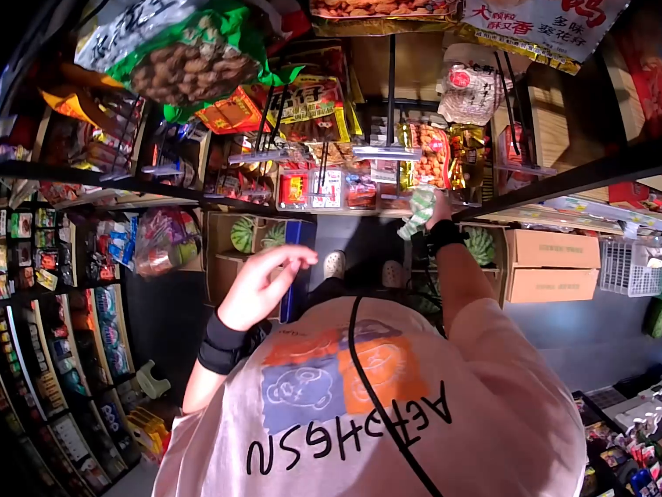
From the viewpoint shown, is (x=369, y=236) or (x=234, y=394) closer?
(x=234, y=394)

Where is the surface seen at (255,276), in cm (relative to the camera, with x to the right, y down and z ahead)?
(-8.8, 3.2, 30.6)

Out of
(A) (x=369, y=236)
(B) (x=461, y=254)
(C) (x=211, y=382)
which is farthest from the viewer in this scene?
(A) (x=369, y=236)

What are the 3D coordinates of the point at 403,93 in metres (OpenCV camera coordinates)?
(0.187, -0.434, 0.646)

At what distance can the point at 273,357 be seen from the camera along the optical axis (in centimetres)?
28.2

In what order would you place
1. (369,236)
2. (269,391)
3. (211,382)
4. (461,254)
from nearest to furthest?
(269,391), (211,382), (461,254), (369,236)

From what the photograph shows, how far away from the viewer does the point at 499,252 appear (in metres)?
1.10

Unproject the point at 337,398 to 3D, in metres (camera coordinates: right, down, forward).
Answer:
(0.002, 0.130, 0.210)

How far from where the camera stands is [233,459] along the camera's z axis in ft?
0.55

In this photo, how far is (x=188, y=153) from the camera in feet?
2.35

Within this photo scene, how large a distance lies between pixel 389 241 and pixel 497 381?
47.55 inches

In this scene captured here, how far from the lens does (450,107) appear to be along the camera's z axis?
50.3 centimetres

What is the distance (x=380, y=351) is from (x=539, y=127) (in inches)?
19.29

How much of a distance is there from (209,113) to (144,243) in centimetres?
82.0

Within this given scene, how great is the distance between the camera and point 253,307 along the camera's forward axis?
0.31 meters

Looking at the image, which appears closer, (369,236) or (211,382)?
(211,382)

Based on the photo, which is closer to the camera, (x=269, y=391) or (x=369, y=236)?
(x=269, y=391)

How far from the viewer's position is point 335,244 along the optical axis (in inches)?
56.23

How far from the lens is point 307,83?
376 millimetres

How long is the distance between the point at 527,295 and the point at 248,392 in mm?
1205

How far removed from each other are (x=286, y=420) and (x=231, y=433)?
5.7 centimetres

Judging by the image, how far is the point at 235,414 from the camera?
0.21 meters

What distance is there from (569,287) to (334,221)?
1256 mm
